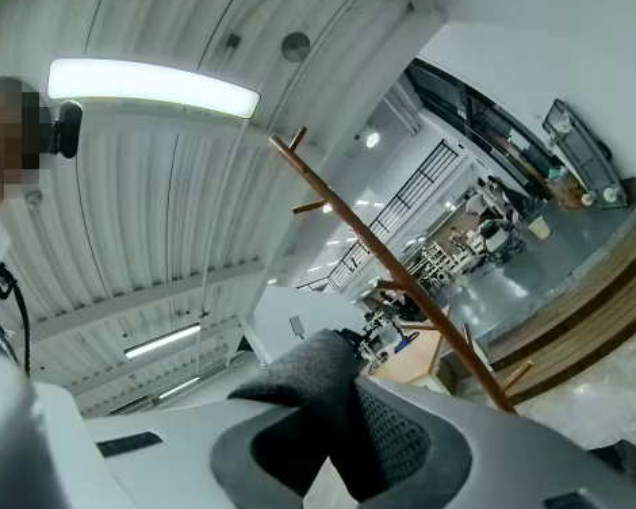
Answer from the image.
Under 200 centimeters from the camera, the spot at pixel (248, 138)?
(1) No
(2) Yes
2
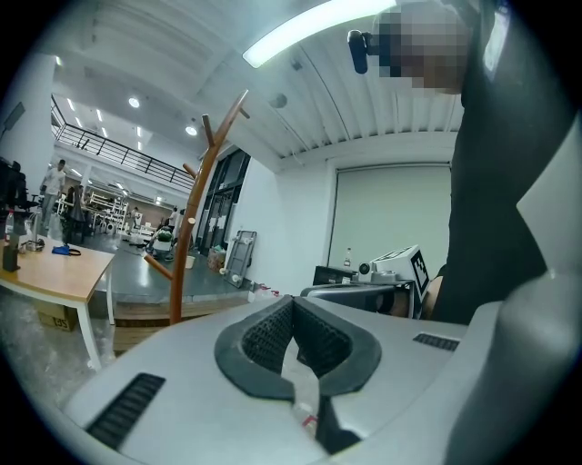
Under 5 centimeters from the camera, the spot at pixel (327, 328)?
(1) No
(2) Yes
1
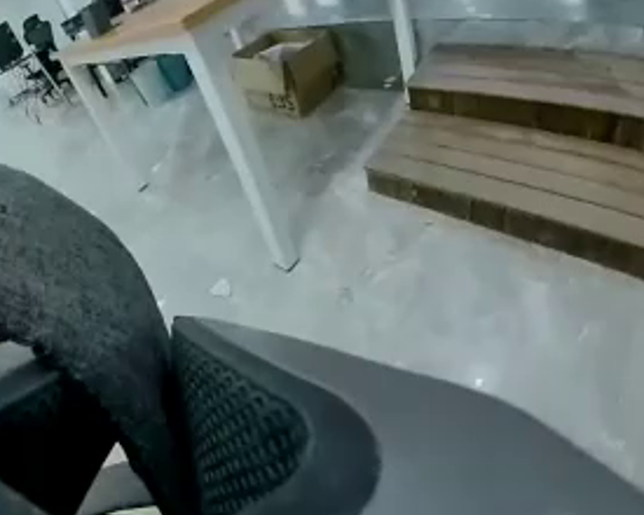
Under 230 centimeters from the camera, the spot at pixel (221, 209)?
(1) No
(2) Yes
2
